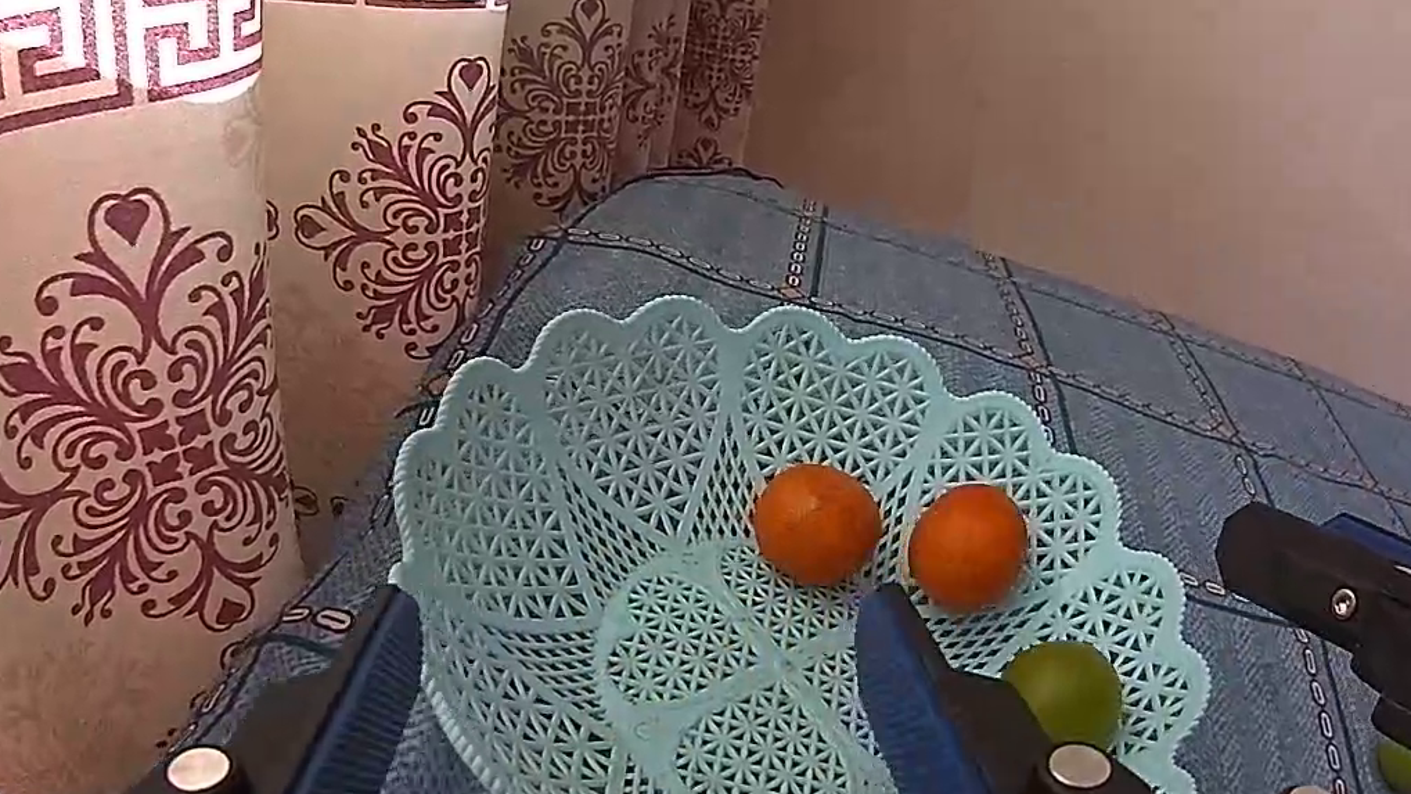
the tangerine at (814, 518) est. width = 3.7 centimetres.
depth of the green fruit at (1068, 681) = 18.4 centimetres.
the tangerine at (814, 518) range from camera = 23.6 centimetres.
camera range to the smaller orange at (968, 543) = 21.6 centimetres.
